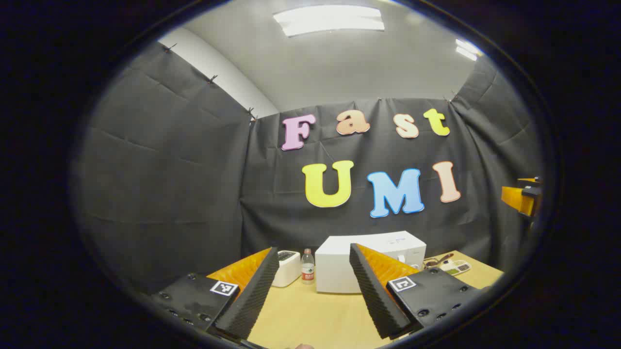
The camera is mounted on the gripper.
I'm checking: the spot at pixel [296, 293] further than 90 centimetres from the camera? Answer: No
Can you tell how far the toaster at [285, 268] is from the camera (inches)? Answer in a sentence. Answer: The toaster at [285, 268] sits 24.7 inches from the camera.
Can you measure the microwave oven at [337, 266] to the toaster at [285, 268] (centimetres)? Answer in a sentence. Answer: A straight line from the microwave oven at [337, 266] to the toaster at [285, 268] would be 27.2 centimetres long.
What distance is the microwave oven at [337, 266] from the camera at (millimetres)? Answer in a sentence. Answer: The depth of the microwave oven at [337, 266] is 517 millimetres.
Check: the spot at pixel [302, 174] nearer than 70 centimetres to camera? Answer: No
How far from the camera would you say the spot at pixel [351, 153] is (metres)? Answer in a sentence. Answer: Relative to the camera, the spot at pixel [351, 153] sits at a depth of 1.065 metres.
